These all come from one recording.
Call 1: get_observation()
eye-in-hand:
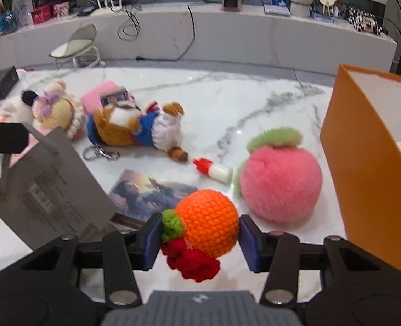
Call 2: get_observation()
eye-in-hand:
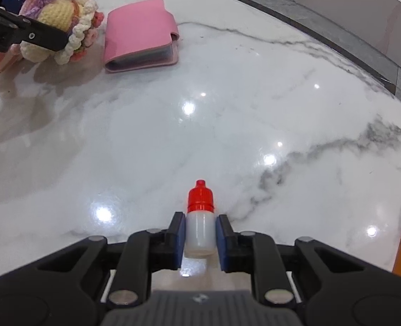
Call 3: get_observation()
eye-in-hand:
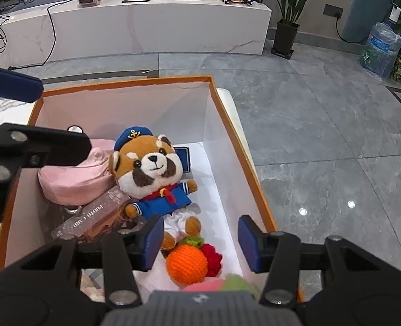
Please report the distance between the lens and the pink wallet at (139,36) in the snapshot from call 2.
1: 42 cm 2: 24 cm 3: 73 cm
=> 2
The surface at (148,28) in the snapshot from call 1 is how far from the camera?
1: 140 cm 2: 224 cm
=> 1
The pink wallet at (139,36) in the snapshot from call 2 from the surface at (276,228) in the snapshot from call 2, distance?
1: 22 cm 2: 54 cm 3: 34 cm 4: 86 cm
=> 1
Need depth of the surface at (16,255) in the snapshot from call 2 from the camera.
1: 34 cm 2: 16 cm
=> 2
